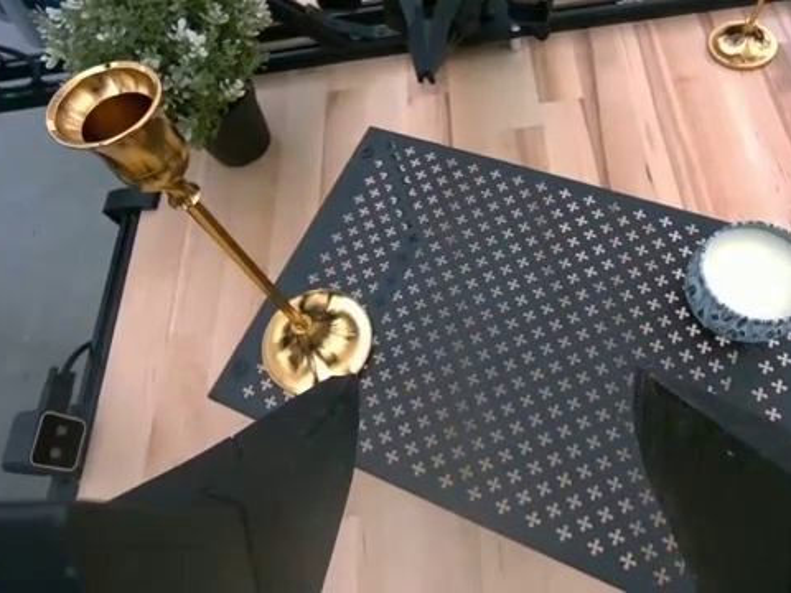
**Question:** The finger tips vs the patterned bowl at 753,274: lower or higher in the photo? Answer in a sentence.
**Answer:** In the photo, the finger tips appear lower than the patterned bowl at 753,274.

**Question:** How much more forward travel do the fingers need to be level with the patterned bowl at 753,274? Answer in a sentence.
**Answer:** The fingertips would draw level with the patterned bowl at 753,274 after a forward move of 16.4 centimetres.

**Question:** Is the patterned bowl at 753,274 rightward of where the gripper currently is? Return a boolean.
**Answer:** true

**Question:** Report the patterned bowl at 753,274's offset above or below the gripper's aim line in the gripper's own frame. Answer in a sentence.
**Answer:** For the arm to point straight at the patterned bowl at 753,274, its up/down shift in the gripper's own frame is 2.7 centimetres down.

